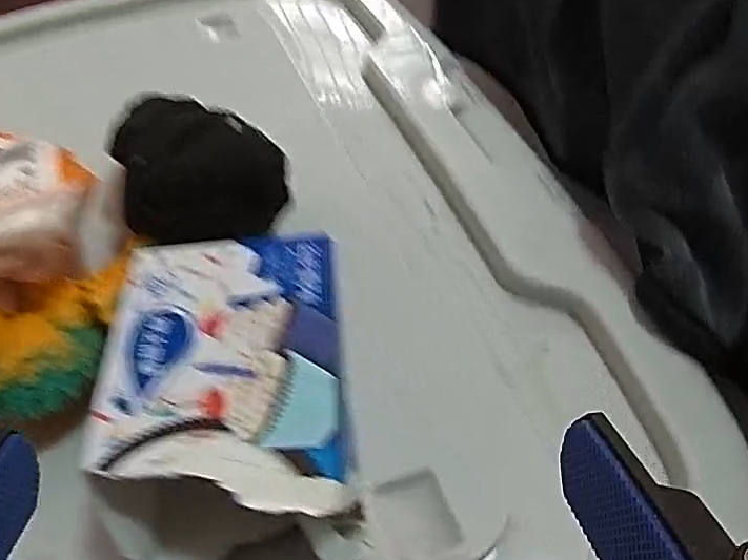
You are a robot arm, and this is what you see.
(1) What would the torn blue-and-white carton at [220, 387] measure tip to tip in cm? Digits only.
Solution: 7.9
